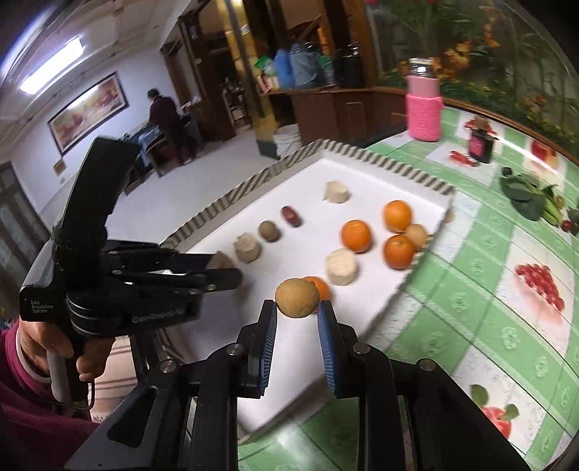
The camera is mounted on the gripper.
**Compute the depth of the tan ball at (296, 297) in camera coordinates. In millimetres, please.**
roughly 122 millimetres

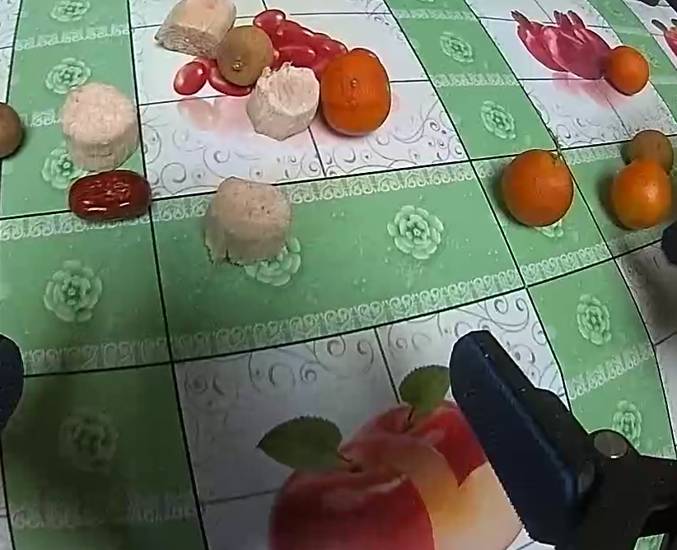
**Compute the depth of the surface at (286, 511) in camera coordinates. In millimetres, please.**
roughly 142 millimetres

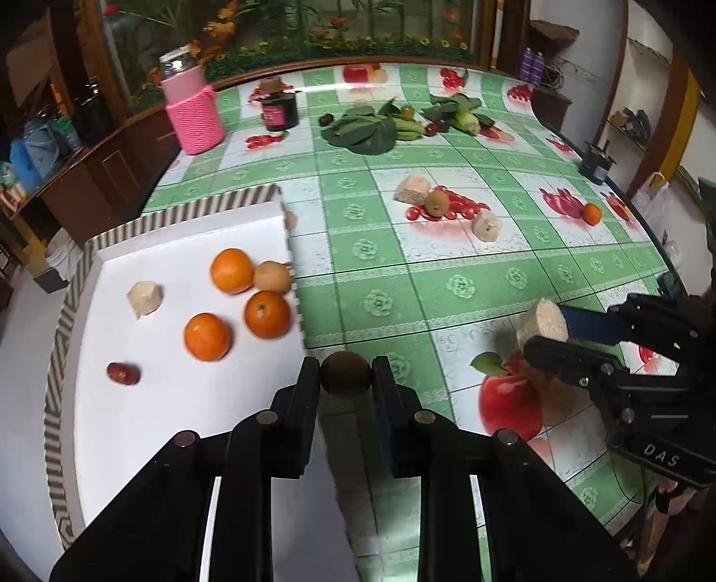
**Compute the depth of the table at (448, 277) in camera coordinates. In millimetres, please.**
roughly 207 millimetres

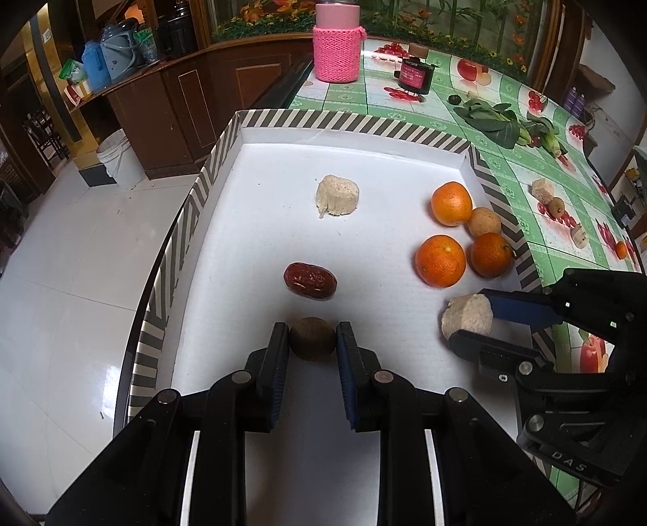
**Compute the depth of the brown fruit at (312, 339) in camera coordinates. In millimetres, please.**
roughly 111 millimetres

